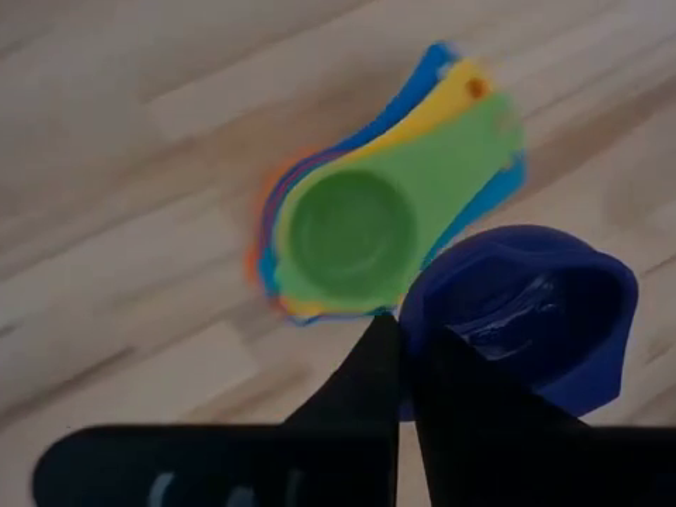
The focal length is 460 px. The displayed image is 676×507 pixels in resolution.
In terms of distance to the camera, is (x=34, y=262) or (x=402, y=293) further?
(x=34, y=262)

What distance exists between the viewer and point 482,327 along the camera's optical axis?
12.0 centimetres

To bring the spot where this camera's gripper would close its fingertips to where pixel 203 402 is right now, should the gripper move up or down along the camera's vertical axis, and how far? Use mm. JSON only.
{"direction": "down", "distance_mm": 68}

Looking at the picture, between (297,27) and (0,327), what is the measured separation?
20.9 cm

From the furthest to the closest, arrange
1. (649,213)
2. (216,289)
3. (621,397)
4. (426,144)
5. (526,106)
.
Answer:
(621,397) → (649,213) → (526,106) → (216,289) → (426,144)

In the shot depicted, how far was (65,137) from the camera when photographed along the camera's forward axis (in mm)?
218

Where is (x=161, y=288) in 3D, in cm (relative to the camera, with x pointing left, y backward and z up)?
(9.4, -24.9, -1.8)

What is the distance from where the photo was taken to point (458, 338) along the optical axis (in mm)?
87

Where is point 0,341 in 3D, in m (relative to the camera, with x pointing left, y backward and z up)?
(0.166, -0.234, -0.044)

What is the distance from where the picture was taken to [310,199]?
19.1 cm

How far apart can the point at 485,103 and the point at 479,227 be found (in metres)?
0.11

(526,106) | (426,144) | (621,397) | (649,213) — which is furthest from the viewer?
(621,397)

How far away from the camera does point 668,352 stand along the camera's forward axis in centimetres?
39.0

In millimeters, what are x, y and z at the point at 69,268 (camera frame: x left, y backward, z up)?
(133, -234, -7)

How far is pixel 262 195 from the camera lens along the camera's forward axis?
250mm

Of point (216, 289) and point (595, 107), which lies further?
point (595, 107)

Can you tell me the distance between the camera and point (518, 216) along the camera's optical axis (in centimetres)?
30.2

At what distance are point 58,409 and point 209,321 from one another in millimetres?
90

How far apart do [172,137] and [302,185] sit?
85 millimetres

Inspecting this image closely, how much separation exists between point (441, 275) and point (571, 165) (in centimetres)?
24.7

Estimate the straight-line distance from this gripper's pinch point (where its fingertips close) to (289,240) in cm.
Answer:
9.3

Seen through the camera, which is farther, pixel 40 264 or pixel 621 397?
pixel 621 397

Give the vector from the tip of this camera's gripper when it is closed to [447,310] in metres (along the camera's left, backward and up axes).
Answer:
(-0.010, -0.005, 0.006)

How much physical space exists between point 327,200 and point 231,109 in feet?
0.26

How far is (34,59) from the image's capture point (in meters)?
0.21

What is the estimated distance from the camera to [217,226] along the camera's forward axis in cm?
24.8

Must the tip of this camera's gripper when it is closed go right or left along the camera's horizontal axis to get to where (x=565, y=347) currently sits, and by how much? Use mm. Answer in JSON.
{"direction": "right", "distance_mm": 44}
